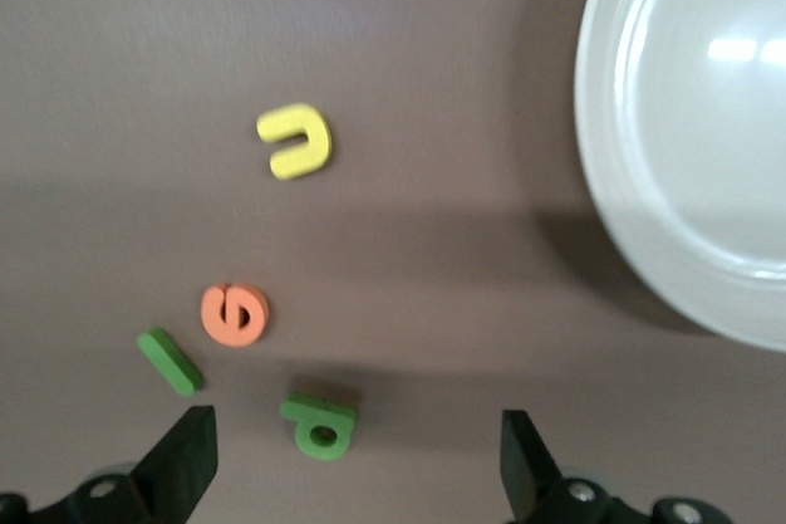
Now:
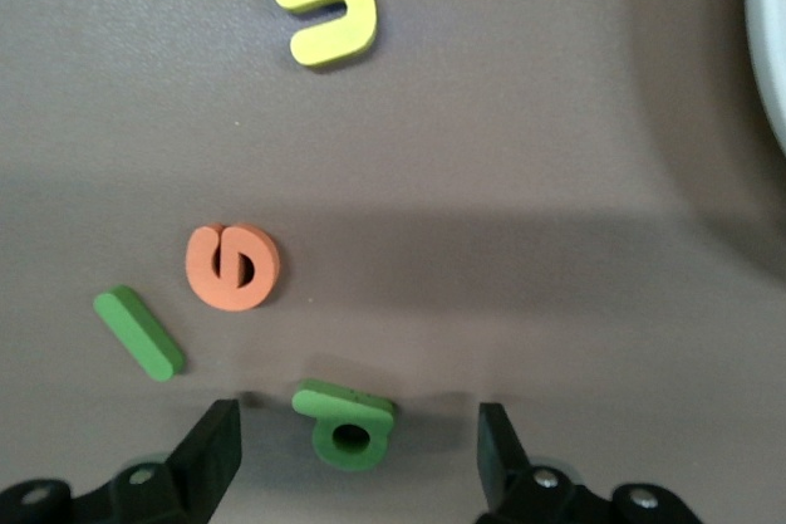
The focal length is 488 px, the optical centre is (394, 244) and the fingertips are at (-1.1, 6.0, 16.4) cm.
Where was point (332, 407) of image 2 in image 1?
[308, 414]
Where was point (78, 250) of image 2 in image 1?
[124, 303]
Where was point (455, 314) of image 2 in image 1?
[396, 344]
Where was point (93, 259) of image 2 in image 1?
[135, 308]
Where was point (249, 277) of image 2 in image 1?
[246, 322]
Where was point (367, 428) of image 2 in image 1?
[335, 428]
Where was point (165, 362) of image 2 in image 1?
[188, 382]
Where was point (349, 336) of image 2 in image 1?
[320, 361]
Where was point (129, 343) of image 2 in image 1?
[163, 369]
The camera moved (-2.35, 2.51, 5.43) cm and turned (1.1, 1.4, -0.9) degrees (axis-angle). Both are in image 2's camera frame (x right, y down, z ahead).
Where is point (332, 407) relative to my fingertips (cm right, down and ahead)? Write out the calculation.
Same point in image 1: (308, 414)
Lens distortion: small
Corrected for the turn = (308, 414) rotated by (-1.1, -1.4, 0.9) degrees = (292, 424)
Disparity in x = 292 - 332 = -40 px
Pixels from centre = 292 - 394 = -102 px
Depth = (focal length * move right - pixels from centre * move ahead) / disparity = (488 * (-2.35) - (-102) * 5.43) / (-40) = (-1146.8 - (-553.86)) / (-40) = -592.94 / (-40) = 14.8 cm
Right of the camera = (x - centre x) * depth / focal length = (332 - 394) * 14.8 / 488 = -1.9 cm
Down from the camera = (y - centre y) * depth / focal length = (407 - 244) * 14.8 / 488 = 4.9 cm
From the fingertips = (right, down, depth) - fingertips = (-1.9, 4.9, 14.8) - (-1.1, 6.0, 16.4) = (-0.8, -1.1, -1.6) cm
Between the fingers? maybe
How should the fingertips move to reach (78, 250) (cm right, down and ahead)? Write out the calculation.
Same point in image 1: (124, 303)
Lens distortion: small
Corrected for the turn = (124, 303) rotated by (-1.1, -1.4, 0.9) degrees = (107, 309)
Disparity in y = 309 - 250 = 59 px
Pixels from centre = 309 - 244 = 65 px
Depth = (focal length * move down - pixels from centre * move ahead) / disparity = (488 * 2.51 - 65 * 5.43) / 59 = (1224.88 - 352.95) / 59 = 871.93 / 59 = 14.8 cm
Right of the camera ≈ -9.8 cm
Down from the camera ≈ 0.2 cm
From the fingertips = (right, down, depth) - fingertips = (-9.8, 0.2, 14.8) - (-1.1, 6.0, 16.4) = (-8.7, -5.8, -1.6) cm
Between the fingers? no
